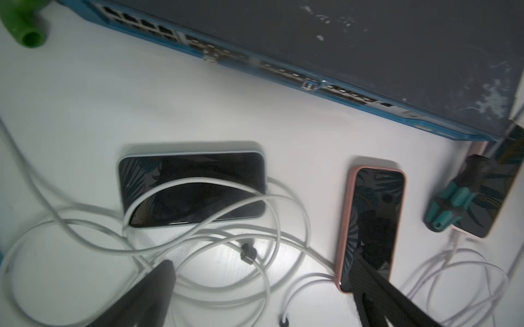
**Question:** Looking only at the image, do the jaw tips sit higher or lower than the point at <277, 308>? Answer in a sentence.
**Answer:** In the image, the jaw tips appear higher than the point at <277, 308>.

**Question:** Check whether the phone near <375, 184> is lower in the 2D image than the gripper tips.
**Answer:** No.

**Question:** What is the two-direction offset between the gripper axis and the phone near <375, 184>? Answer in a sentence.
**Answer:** Move 13.9 cm right and 3.5 cm down.

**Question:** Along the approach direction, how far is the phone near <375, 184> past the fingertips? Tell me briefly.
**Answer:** The phone near <375, 184>: 12.6 cm.

